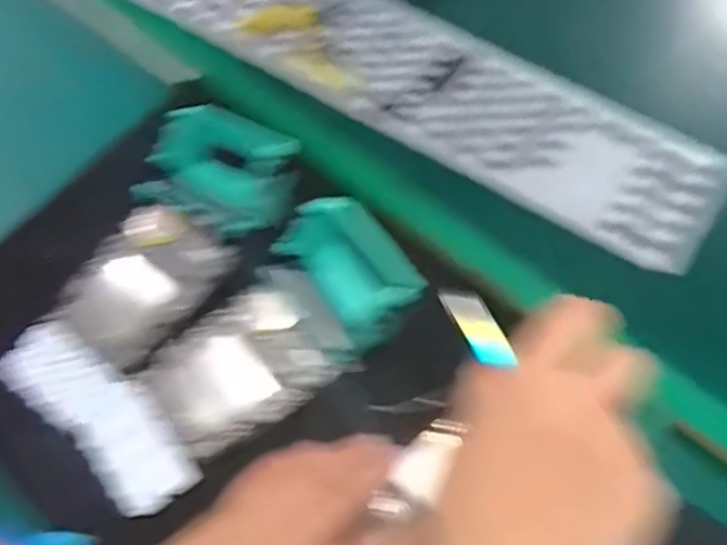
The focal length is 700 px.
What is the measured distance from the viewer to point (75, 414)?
0.366 metres

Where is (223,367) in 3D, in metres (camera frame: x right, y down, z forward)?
(-0.075, 0.051, 0.372)

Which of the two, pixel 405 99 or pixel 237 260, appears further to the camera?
pixel 405 99

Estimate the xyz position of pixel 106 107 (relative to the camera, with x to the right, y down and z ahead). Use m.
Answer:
(-0.261, -0.168, 0.693)

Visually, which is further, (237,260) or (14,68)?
(14,68)

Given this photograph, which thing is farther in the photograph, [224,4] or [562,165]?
[224,4]

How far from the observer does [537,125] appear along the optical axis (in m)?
0.443

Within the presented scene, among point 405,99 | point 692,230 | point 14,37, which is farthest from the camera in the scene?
point 14,37

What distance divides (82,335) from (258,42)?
0.231 m

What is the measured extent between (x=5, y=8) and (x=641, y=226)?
53.0cm

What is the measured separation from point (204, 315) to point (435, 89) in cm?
21.1

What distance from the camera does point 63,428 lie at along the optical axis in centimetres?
36.3

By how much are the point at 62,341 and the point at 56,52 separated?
1.177 ft

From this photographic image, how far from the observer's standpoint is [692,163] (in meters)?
0.430

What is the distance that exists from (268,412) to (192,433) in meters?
0.041

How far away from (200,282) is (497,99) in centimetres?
22.2

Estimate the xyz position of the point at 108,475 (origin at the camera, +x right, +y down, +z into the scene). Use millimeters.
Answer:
(-131, 104, 353)

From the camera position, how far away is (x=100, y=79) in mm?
664

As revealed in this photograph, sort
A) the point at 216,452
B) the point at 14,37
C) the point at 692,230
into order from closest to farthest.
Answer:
the point at 216,452 → the point at 692,230 → the point at 14,37

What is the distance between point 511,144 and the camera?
1.442 feet

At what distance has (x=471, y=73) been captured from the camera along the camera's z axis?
0.462m

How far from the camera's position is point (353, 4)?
49.2cm

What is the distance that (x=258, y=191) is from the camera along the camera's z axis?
0.388m
